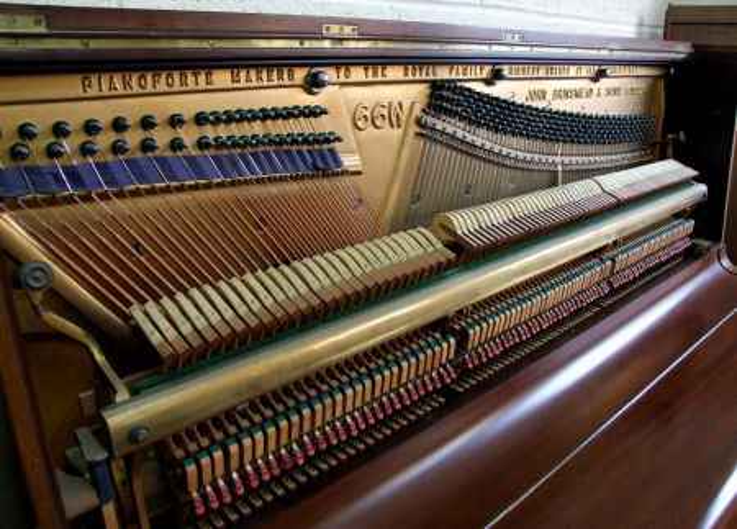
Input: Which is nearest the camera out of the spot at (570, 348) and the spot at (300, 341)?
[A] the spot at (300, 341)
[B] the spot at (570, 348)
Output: A
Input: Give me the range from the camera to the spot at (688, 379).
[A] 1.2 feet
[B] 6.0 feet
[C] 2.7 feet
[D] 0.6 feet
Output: B
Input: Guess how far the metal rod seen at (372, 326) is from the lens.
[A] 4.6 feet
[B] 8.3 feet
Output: A
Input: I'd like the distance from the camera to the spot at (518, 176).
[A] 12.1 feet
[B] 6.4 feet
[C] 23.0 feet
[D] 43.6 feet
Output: B
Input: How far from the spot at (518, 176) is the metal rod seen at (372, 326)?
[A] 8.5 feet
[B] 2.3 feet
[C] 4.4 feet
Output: B
